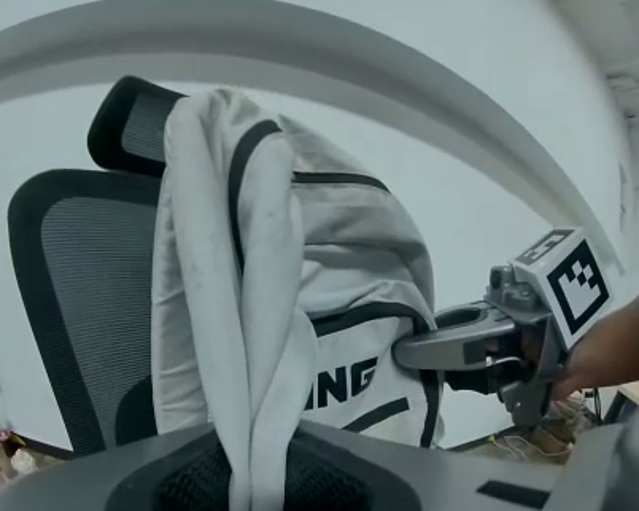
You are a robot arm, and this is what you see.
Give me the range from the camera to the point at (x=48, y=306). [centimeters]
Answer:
Estimated at 16 centimeters.
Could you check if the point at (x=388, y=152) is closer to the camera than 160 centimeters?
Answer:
Yes
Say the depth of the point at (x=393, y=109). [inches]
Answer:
Around 27 inches.
